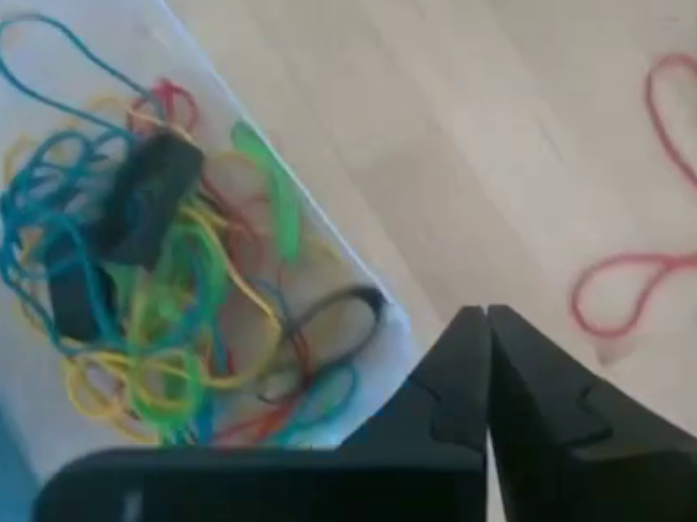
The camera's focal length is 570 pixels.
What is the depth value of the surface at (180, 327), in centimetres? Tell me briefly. From the viewpoint of this photo, the surface at (180, 327) is 22.1cm away.
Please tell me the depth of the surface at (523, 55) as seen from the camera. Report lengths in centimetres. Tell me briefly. The estimated depth of the surface at (523, 55) from the camera is 24.8cm.
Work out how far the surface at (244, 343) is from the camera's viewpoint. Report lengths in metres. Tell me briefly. The surface at (244, 343) lies at roughly 0.227m from the camera.
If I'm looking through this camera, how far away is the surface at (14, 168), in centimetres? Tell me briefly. The surface at (14, 168) appears at a camera distance of 28.0cm.
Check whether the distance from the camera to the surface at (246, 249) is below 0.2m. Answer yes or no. no
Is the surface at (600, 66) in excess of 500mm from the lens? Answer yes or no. no
